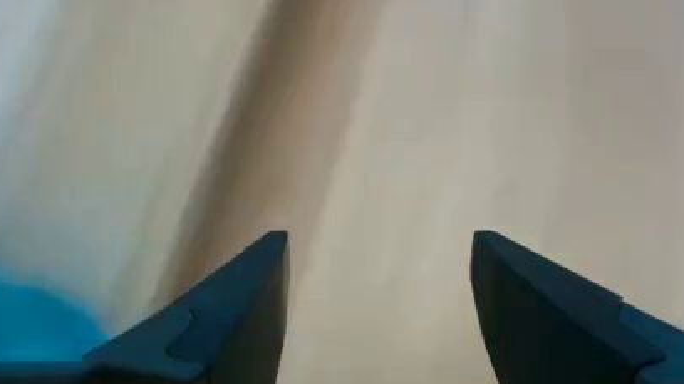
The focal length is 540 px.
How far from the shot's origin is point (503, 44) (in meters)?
0.249

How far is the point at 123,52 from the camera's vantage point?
234 millimetres

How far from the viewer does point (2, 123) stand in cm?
23.4

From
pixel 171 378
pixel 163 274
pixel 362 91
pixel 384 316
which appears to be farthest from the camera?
pixel 362 91

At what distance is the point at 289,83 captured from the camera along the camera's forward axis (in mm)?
262

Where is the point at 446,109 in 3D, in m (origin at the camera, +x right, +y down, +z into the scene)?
(0.047, -0.037, 0.244)

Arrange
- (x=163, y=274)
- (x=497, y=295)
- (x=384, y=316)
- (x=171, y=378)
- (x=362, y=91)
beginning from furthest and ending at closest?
1. (x=362, y=91)
2. (x=384, y=316)
3. (x=163, y=274)
4. (x=497, y=295)
5. (x=171, y=378)

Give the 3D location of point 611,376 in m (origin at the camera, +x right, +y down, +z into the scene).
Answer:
(0.031, 0.021, 0.064)

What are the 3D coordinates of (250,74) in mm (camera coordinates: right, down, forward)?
(-39, -50, 226)

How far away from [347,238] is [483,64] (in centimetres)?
10.1

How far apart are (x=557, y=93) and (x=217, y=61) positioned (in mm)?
148

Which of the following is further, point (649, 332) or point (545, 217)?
point (545, 217)

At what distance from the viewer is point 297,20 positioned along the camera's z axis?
272 mm

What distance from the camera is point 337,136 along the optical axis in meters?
0.249

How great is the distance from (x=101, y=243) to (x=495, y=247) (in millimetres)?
163

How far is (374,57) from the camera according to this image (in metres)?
0.258

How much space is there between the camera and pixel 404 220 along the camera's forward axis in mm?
232

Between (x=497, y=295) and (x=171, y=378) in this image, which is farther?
(x=497, y=295)

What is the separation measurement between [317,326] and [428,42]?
0.139 metres

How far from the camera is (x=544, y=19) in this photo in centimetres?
24.9

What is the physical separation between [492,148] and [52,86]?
0.196 meters

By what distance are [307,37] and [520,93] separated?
0.347ft

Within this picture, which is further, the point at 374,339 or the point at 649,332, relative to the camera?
the point at 374,339
